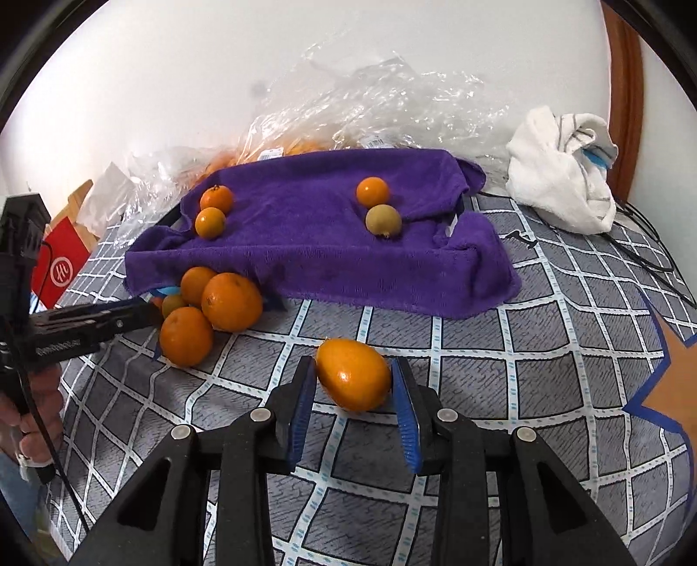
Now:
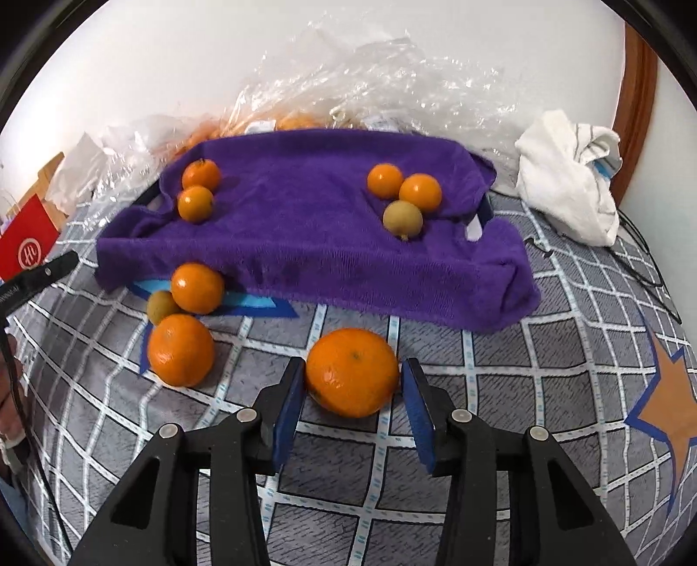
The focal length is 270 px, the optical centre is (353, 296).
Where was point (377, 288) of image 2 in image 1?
[348, 280]
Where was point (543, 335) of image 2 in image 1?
[522, 320]
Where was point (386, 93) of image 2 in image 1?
[381, 113]
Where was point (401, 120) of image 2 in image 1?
[396, 137]
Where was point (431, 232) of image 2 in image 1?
[411, 231]
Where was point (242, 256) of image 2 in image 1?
[238, 258]
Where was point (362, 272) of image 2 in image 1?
[334, 266]
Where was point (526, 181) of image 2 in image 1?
[512, 179]
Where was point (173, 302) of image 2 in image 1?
[182, 300]
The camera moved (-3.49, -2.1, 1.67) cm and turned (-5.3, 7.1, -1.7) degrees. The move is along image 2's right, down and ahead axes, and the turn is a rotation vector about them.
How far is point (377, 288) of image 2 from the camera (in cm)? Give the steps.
Same point in image 1: (348, 280)
Lens distortion: small
With the camera's turn undone = (348, 280) rotated by (5.3, -7.1, 1.7) degrees = (315, 254)
Parallax in x = 315 - 377 = -62 px
Pixels from centre = 315 - 353 = -38 px
Depth = (focal length * move right - pixels from centre * move ahead) / parallax = (270 * (-3.49) - (-38) * 1.67) / (-62) = (-942.3 - (-63.46)) / (-62) = -878.84 / (-62) = 14.2 cm
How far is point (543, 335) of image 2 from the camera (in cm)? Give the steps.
Same point in image 1: (522, 320)
Lens distortion: too large to triangulate
Depth: about 14.0 cm
